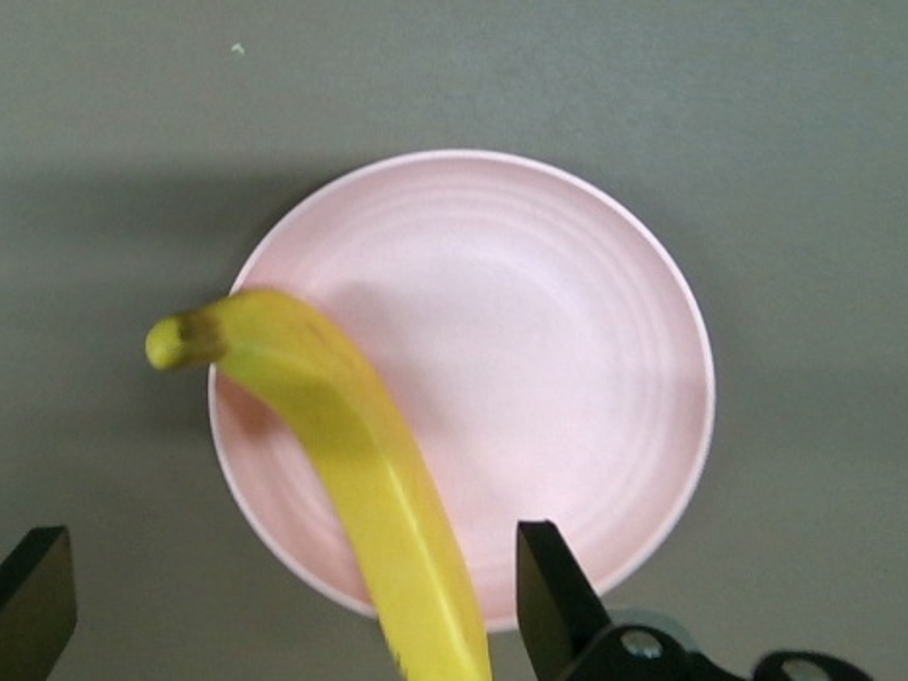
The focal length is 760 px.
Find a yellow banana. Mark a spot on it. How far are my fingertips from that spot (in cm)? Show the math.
Where the fingertips would meet: pixel (295, 537), depth ≈ 16.4 cm
Yellow banana: pixel (269, 339), depth ≈ 27.0 cm
Ahead = object depth - fingertip depth = 27.0 - 16.4 = 10.6 cm
Right of the fingertips ≈ -1.6 cm
Down from the fingertips ≈ -3.3 cm
Straight-line distance = sqrt(ahead^2 + right^2 + down^2) = sqrt(10.6^2 + (-1.6)^2 + (-3.3)^2) = 11.2 cm
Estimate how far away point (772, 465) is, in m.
0.31
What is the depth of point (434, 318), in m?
0.30
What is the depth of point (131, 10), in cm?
30.3
